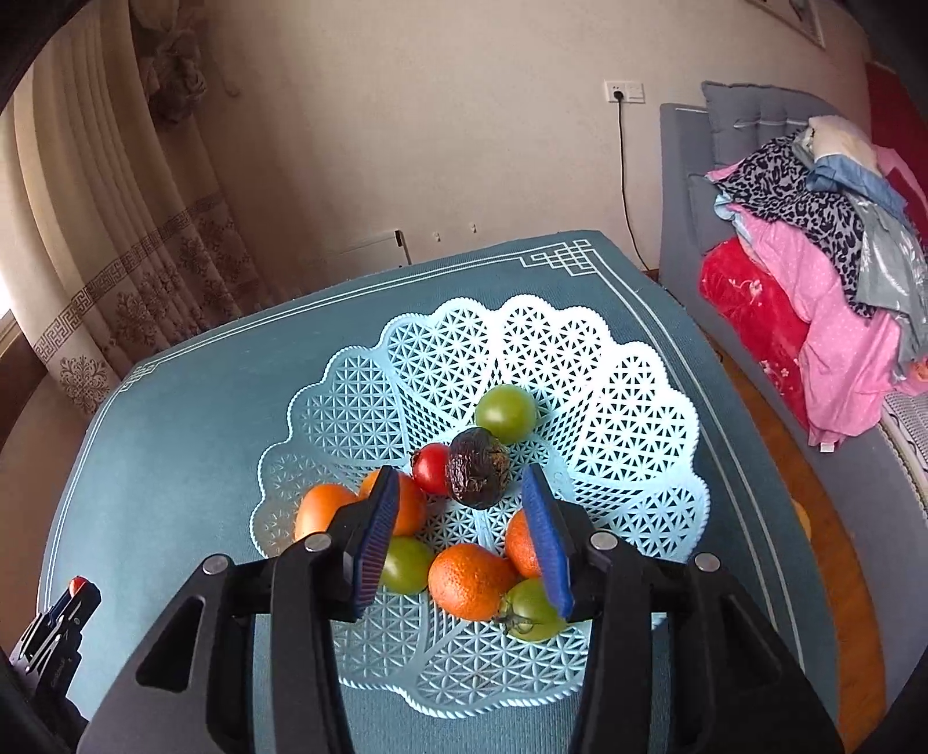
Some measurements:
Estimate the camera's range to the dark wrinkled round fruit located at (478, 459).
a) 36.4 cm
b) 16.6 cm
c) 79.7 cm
b)
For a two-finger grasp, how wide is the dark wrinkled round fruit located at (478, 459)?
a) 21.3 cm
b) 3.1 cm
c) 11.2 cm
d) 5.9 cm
b)
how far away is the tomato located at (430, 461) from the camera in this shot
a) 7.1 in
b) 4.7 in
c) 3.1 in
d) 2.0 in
a)
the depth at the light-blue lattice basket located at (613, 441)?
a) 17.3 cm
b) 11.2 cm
a)
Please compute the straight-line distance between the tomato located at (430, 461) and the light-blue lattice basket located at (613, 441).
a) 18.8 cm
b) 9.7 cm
b)
